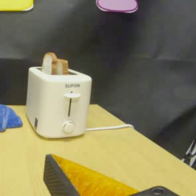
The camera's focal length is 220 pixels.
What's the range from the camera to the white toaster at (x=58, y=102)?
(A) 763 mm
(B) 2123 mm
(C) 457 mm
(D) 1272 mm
(C) 457 mm
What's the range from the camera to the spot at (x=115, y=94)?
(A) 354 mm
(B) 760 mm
(B) 760 mm
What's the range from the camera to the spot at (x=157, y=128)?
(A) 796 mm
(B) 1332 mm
(A) 796 mm
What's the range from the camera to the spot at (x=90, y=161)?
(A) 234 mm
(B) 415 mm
(B) 415 mm
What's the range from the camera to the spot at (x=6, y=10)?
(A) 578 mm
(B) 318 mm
(A) 578 mm
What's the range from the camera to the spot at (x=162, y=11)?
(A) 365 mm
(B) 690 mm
(B) 690 mm
